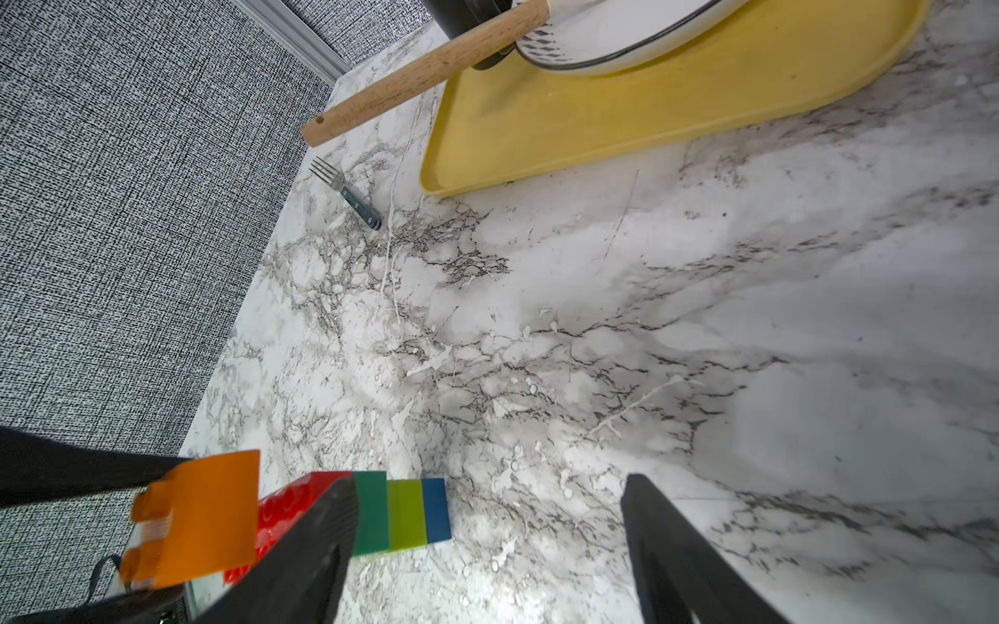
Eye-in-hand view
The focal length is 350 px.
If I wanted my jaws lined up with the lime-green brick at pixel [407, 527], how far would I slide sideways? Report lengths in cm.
left by 4.3 centimeters
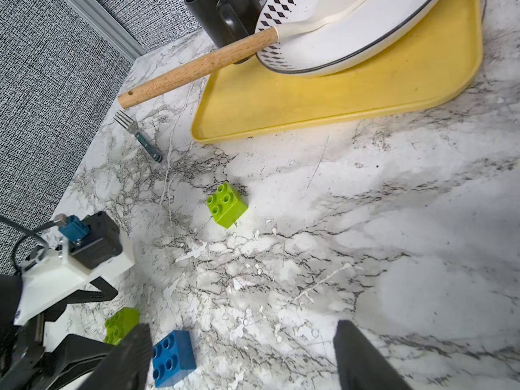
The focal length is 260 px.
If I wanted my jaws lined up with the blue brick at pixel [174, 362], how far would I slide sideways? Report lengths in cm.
left by 5.9 centimeters
